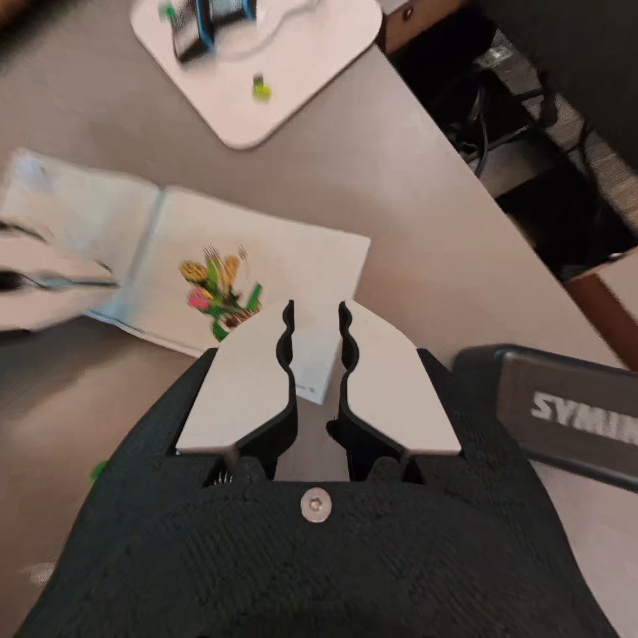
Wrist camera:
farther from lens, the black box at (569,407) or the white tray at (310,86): the white tray
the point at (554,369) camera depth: 11.4 centimeters
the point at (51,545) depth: 22.2 centimeters
